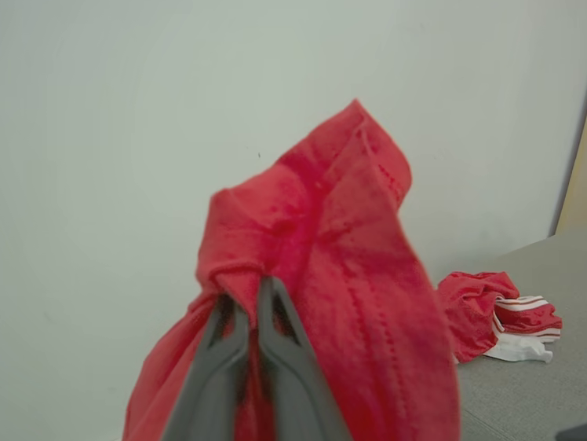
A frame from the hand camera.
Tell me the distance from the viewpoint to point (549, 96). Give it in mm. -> 1372 mm.
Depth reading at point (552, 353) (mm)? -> 543 mm.
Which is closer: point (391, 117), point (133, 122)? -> Point (133, 122).
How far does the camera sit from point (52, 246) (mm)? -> 561 mm.
